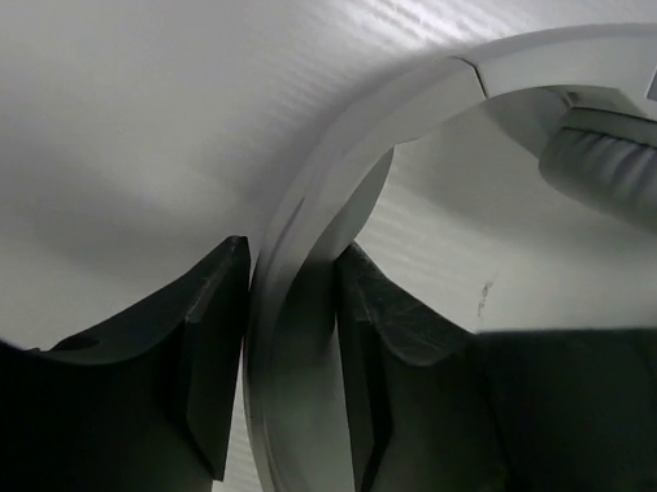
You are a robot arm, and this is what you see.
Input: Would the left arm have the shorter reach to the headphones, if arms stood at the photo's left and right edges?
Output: no
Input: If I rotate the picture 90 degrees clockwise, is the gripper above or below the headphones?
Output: above
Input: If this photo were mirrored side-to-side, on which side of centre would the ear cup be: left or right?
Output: left
